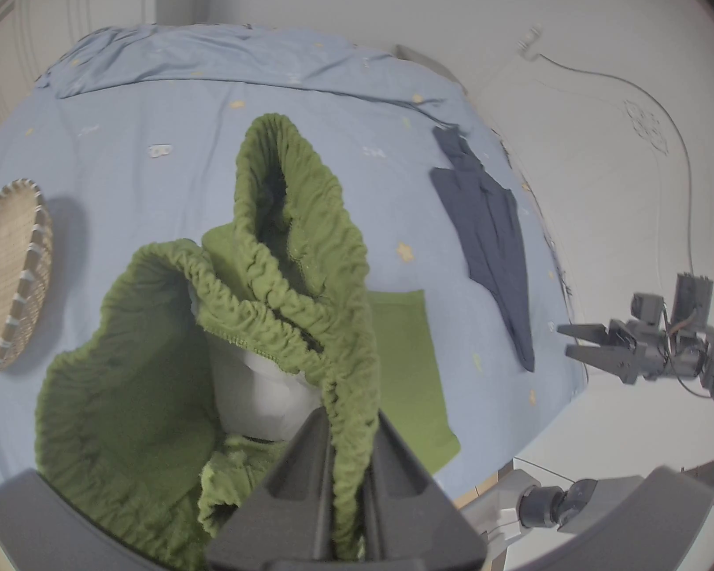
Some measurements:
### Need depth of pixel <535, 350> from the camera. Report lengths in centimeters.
Roughly 46 cm.

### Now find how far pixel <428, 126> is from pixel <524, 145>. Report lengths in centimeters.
Roughly 54 cm.

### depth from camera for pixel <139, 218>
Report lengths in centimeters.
Roughly 23 cm.

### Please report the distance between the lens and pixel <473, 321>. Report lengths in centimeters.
Roughly 40 cm.

